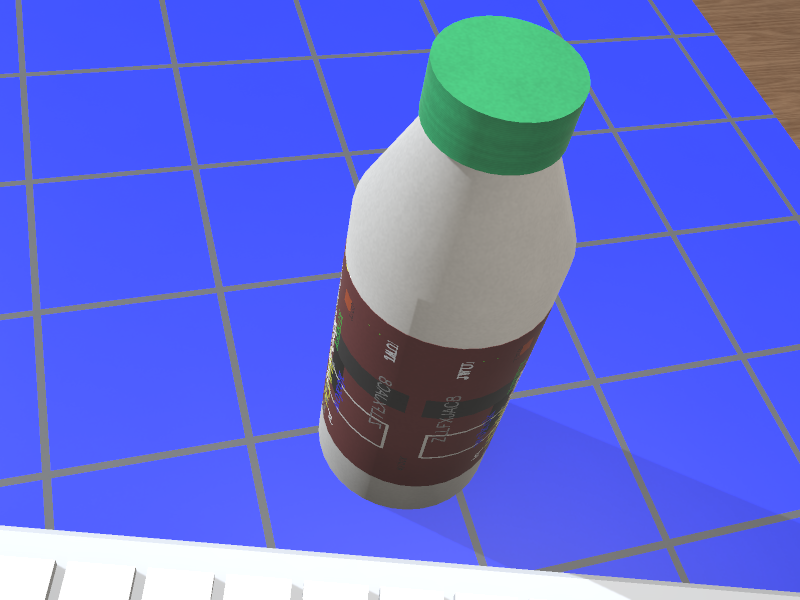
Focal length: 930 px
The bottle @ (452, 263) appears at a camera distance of 18.2 cm.
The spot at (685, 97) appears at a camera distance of 39.5 cm.
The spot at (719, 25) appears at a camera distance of 153.8 cm.
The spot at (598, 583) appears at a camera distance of 24.2 cm.
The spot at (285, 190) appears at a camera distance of 32.9 cm.
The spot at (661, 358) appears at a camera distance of 30.8 cm.
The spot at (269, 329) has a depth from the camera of 29.3 cm.
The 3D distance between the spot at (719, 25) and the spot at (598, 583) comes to 148.0 cm.
